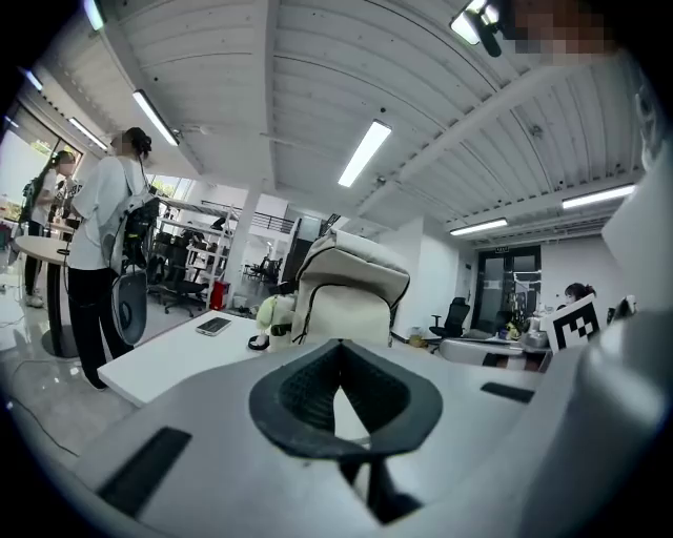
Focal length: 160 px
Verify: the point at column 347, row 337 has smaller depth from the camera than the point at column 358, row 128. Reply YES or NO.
YES.
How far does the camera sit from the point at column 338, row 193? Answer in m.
3.31
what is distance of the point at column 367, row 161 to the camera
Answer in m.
1.67
